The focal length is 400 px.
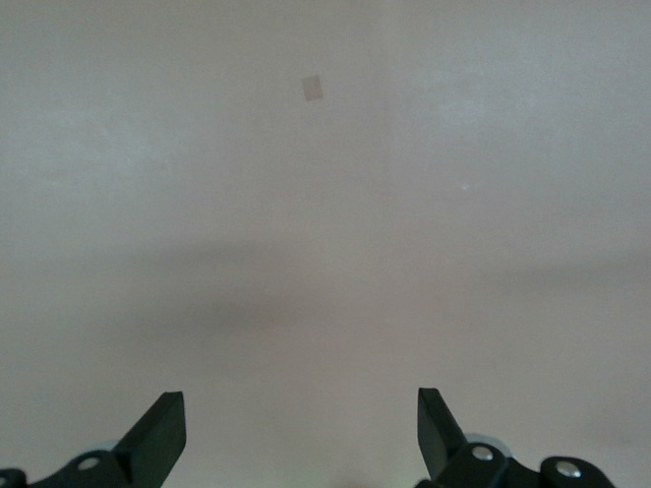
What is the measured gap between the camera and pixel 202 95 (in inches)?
20.62

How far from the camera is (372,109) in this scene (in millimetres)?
520

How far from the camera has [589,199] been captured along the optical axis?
534mm

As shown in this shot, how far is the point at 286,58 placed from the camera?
1.676ft

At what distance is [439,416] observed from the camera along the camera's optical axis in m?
0.12

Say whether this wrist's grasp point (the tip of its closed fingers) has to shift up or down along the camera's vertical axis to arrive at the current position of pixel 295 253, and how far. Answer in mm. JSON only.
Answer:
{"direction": "up", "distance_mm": 55}

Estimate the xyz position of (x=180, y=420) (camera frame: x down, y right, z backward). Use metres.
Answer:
(0.064, -0.055, -0.147)

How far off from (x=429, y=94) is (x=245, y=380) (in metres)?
0.49

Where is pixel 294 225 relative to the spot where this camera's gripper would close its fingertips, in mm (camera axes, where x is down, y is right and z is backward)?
(-95, -38, -393)

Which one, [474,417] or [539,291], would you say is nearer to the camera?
[539,291]

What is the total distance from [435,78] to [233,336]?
1.511ft

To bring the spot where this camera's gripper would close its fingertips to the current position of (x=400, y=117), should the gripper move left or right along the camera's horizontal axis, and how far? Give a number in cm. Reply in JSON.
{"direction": "right", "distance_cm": 10.5}

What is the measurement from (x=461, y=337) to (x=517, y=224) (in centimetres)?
18.1

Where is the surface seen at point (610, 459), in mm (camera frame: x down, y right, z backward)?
(332, 444, -616)

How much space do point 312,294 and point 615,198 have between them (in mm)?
438

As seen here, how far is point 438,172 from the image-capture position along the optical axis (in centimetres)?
53.4

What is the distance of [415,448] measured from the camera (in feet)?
2.05

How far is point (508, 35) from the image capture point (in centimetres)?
49.5

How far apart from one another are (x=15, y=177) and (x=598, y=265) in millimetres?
837

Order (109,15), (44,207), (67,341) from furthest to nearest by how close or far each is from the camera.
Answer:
(67,341)
(44,207)
(109,15)

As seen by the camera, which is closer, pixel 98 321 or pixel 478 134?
pixel 478 134

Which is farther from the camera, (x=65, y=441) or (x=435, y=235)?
(x=65, y=441)

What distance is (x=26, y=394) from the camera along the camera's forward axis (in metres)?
0.63

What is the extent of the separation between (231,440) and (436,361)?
0.35 meters

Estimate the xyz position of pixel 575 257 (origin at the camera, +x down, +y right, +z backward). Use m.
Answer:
(0.013, 0.347, -0.551)

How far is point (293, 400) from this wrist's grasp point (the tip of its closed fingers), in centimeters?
48.5

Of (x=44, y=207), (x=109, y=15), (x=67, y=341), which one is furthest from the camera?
(x=67, y=341)
